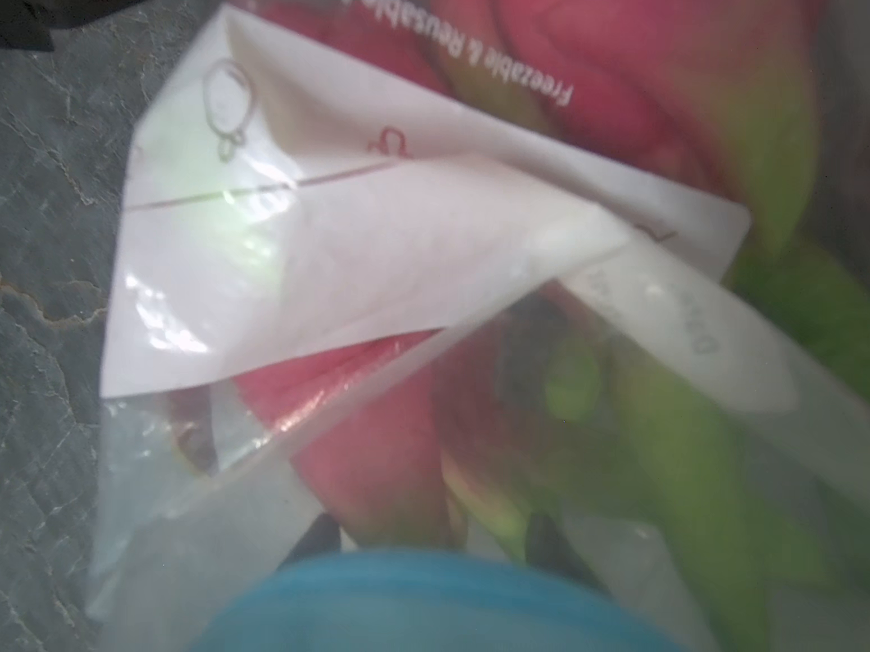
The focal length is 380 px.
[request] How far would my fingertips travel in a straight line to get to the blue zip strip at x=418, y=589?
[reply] 4.0 cm
